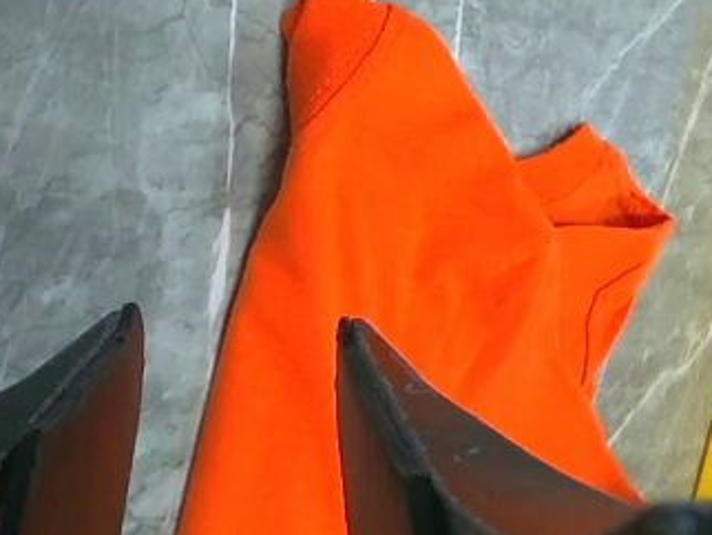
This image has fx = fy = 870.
distance from camera to the surface at <96, 487>: 11 cm
the surface at <564, 34> camera distance: 35 cm
the surface at <297, 500> ↔ the surface at <564, 34> distance: 21 cm
the surface at <166, 63> depth estimate: 22 cm
